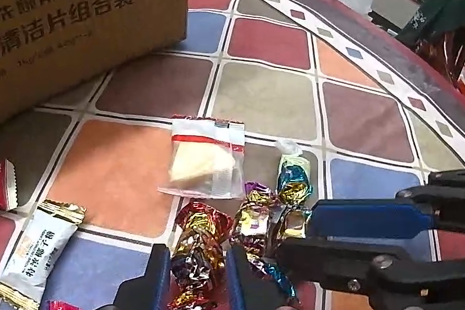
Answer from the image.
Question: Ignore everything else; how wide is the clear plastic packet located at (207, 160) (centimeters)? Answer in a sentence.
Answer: The clear plastic packet located at (207, 160) has a width of 3.7 centimeters.

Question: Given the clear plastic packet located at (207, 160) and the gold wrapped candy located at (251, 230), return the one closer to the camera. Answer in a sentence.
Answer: Between the clear plastic packet located at (207, 160) and the gold wrapped candy located at (251, 230), the one closer to the camera is the gold wrapped candy.

